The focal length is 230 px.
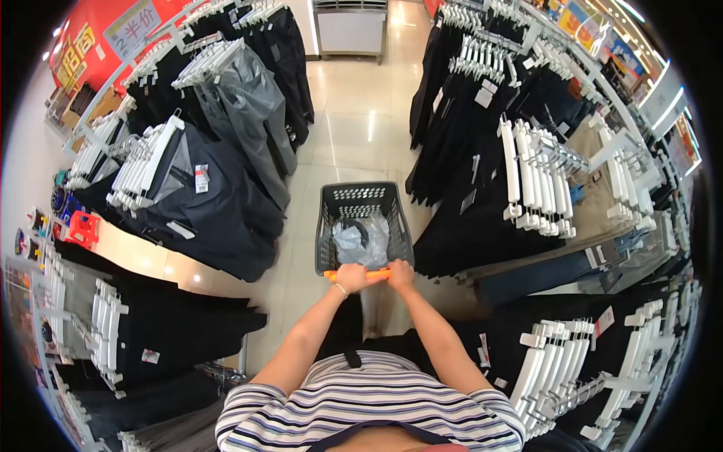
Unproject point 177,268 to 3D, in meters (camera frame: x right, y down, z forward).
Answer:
(-1.542, 0.366, 1.547)

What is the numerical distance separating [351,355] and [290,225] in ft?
4.12

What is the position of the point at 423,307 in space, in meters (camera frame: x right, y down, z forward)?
(0.153, 0.186, 0.492)

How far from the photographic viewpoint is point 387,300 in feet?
4.85

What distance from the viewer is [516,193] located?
416 millimetres

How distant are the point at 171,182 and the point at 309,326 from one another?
58.3 centimetres

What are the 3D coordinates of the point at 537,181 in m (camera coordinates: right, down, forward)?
(0.423, -0.104, 0.412)

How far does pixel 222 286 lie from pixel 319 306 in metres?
1.36

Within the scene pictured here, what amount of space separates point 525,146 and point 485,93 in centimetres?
32.8

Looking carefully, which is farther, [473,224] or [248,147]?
[248,147]

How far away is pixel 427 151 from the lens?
1.18m

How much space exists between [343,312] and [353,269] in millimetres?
424

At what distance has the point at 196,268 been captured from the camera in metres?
1.61

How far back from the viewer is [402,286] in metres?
0.58

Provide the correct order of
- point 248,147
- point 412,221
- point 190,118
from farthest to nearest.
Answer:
point 412,221
point 248,147
point 190,118

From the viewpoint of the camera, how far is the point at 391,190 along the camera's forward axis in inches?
45.46

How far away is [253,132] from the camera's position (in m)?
0.99

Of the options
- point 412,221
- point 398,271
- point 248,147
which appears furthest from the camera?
point 412,221

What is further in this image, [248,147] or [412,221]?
[412,221]

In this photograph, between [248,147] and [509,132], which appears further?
[248,147]

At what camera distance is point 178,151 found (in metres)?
0.52

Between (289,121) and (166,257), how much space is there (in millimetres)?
1641

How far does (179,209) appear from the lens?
0.55m
